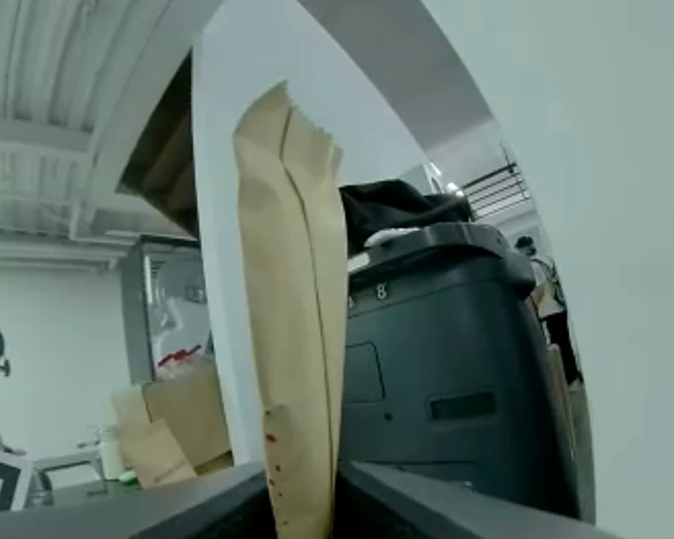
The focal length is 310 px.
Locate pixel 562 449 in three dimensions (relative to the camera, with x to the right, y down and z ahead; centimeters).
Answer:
(44.3, 33.5, 47.1)

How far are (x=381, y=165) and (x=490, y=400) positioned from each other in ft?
6.166

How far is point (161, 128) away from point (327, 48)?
4.739 ft

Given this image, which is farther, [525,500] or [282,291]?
[525,500]

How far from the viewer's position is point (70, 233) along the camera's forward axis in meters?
2.121

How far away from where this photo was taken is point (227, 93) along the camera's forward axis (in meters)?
1.141

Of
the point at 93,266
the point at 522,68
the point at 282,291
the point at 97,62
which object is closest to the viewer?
the point at 282,291

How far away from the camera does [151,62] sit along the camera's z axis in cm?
123.2

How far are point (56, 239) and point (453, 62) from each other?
225.56 inches

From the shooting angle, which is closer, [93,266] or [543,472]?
[543,472]

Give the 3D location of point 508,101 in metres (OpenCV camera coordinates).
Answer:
(0.122, -0.121, 0.197)

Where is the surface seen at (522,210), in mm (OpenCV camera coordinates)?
(3255, -1073, 5045)

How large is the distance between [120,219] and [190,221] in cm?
75.6

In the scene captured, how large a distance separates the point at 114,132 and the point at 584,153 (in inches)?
83.79

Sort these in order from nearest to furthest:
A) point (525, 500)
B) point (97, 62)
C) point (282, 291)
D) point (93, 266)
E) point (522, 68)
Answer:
1. point (282, 291)
2. point (522, 68)
3. point (525, 500)
4. point (97, 62)
5. point (93, 266)

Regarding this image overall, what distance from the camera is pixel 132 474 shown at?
738 mm

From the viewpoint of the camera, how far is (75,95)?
4.561 ft

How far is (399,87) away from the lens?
4.765 meters

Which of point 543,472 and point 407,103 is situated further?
point 407,103

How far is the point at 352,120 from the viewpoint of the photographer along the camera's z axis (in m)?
2.026

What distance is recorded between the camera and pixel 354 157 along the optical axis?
72.02 inches

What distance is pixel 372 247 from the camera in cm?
55.6

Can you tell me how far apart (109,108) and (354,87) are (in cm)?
175.8
